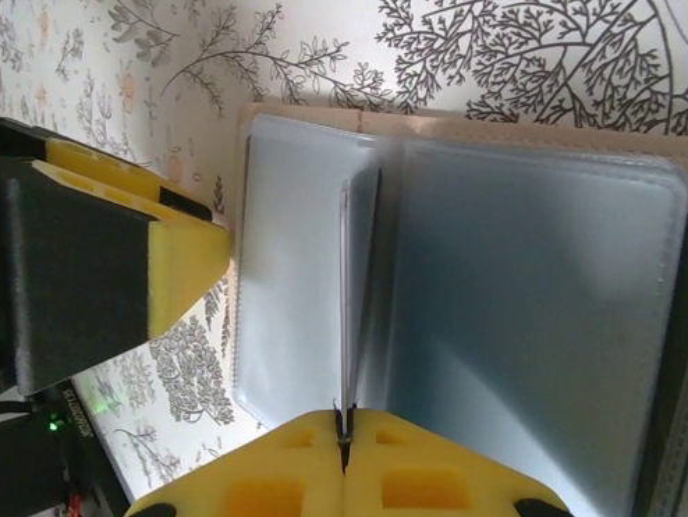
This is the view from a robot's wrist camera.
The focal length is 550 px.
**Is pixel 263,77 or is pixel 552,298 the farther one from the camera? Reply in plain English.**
Of the two, pixel 263,77 and pixel 552,298, the farther is pixel 263,77.

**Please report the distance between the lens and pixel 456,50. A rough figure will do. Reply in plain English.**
The camera is separated from pixel 456,50 by 12 centimetres.

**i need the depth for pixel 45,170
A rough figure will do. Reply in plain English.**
Measured from the camera, pixel 45,170 is 14 centimetres away.

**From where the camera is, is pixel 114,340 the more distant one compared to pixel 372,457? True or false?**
True

